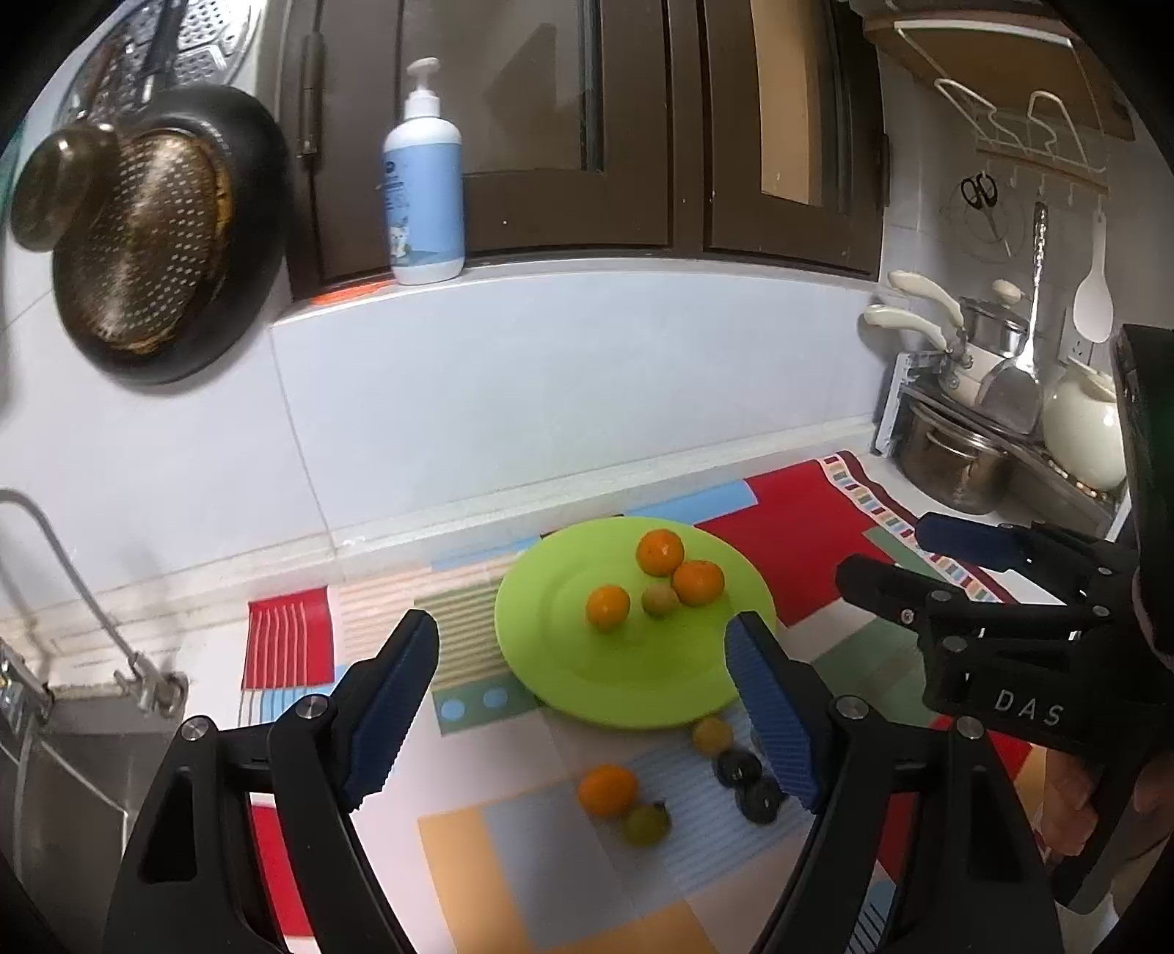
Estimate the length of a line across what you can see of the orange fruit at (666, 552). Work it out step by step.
True span ≈ 4.0 cm
Opposite edges: (636, 552), (684, 552)
Apparent span = 684 − 636 = 48 px
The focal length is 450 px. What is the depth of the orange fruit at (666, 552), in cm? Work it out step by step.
Distance from the camera = focal length × true span / apparent span = 450 × 4.0 / 48 = 37.5 cm
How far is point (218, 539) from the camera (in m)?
0.304
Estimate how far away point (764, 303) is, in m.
0.398
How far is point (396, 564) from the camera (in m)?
0.373
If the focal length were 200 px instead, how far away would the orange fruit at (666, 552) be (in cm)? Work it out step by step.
Distance from the camera = focal length × true span / apparent span = 200 × 4.0 / 48 = 16.7 cm
